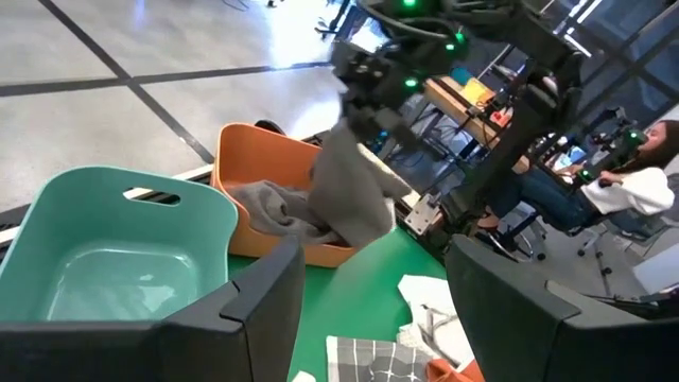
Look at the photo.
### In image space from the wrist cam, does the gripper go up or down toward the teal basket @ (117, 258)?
down

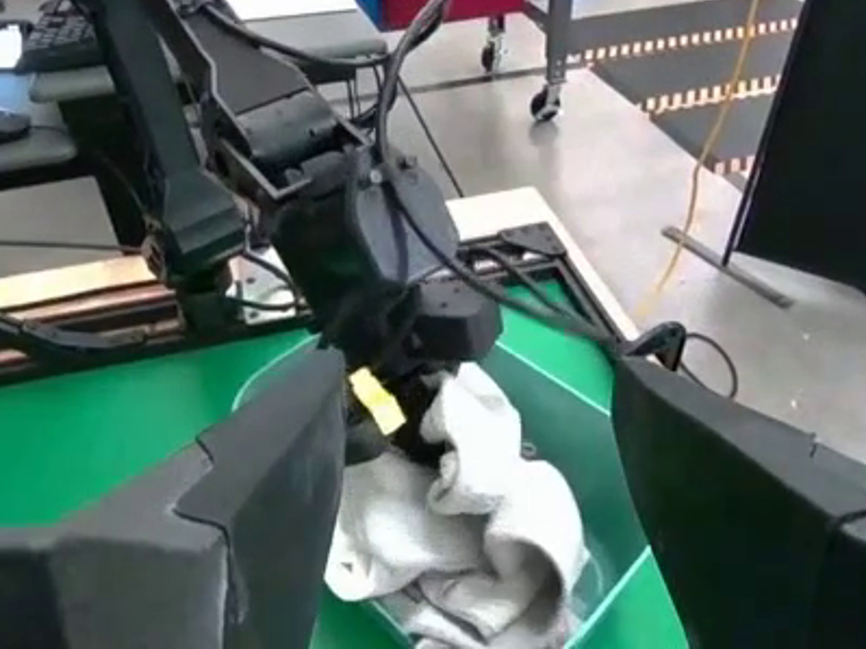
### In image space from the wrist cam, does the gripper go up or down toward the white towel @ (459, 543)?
down

